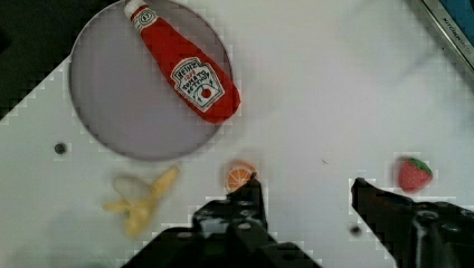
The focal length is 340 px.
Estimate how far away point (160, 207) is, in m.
0.55
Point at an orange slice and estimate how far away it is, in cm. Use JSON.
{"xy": [239, 174], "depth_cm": 54.6}
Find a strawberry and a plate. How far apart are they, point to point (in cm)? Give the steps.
Strawberry: at (415, 173), depth: about 54.0 cm
Plate: at (112, 112), depth: about 53.3 cm
Difference across the image: about 48.0 cm
Depth difference = 54.0 - 53.3 = 0.7 cm
Distance = sqrt(difference across the image^2 + depth difference^2) = sqrt(48.0^2 + 0.7^2) = 48.0 cm
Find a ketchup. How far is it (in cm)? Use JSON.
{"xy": [185, 69], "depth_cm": 46.6}
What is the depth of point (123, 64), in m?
0.53
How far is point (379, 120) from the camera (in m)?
0.55
